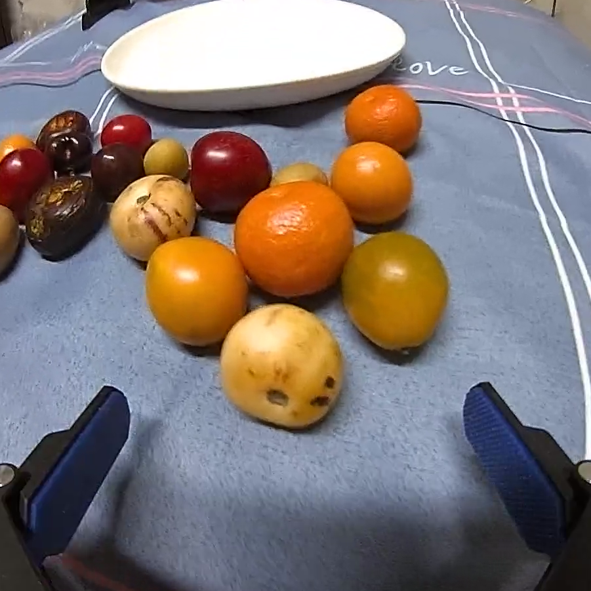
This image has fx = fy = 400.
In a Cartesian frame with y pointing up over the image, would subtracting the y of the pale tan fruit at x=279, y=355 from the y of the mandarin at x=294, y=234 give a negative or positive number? positive
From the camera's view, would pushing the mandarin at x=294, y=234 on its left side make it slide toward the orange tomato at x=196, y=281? no
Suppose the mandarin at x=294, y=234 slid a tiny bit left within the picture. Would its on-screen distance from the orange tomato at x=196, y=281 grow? no
